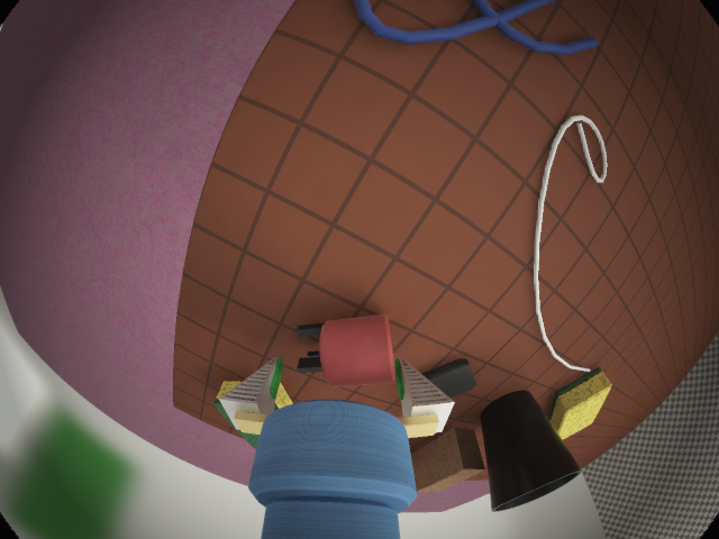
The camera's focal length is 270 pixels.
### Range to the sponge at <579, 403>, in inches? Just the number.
7.2

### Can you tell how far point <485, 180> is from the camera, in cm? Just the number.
12.1

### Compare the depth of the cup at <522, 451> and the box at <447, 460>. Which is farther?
box

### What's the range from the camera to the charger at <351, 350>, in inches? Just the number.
5.1

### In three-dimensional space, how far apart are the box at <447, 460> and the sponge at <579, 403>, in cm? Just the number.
14.6

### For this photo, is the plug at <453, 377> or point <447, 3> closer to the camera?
point <447, 3>

